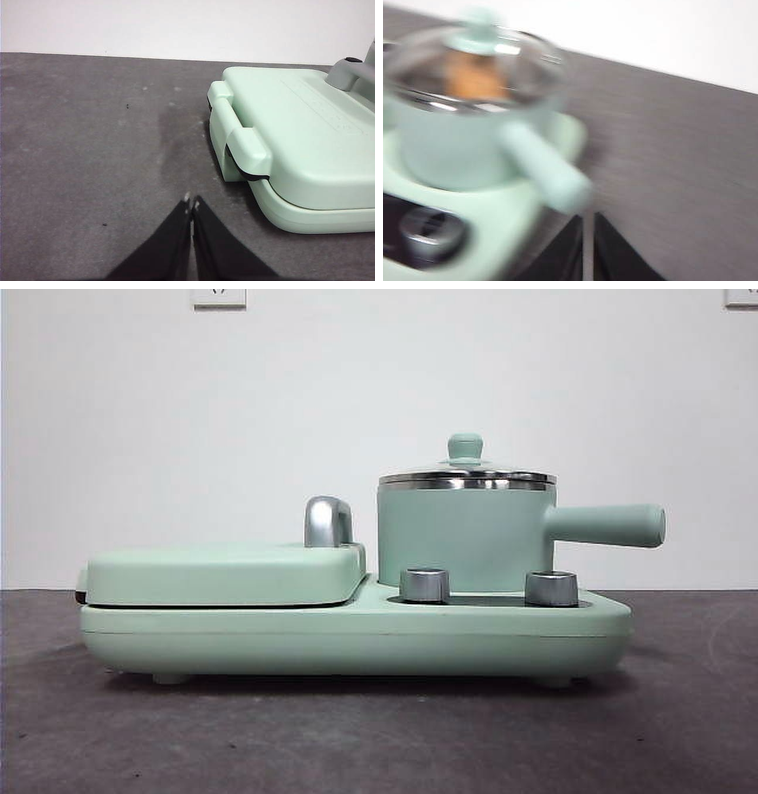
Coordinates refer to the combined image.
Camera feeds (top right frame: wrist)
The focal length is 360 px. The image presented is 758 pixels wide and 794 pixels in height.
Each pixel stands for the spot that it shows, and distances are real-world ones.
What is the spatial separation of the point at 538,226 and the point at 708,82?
1.562 ft

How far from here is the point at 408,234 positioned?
0.885 feet

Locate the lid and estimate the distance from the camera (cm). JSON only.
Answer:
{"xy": [477, 58], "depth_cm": 31.9}

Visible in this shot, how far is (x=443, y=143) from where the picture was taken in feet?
0.934

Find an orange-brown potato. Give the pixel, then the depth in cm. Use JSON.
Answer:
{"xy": [474, 77], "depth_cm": 32.0}

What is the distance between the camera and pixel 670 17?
0.642 meters

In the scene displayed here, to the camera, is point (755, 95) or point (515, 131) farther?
point (755, 95)

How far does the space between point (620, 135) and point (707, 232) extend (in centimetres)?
18.4

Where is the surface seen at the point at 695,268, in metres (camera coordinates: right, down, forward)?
(0.118, 0.121, 0.337)

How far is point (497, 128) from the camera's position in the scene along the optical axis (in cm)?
27.9

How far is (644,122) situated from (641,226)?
0.209m

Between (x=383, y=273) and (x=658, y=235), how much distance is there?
0.245m

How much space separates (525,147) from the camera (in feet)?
0.903

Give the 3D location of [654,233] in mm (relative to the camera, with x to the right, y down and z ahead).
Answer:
(86, 96, 366)

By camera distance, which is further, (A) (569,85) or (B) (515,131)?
(A) (569,85)

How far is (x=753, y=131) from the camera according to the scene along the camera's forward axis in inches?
21.60

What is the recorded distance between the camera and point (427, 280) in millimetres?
243

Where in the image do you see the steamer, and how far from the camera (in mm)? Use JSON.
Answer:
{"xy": [465, 137], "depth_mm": 280}

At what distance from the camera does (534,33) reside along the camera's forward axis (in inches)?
29.65

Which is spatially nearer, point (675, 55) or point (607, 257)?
point (607, 257)
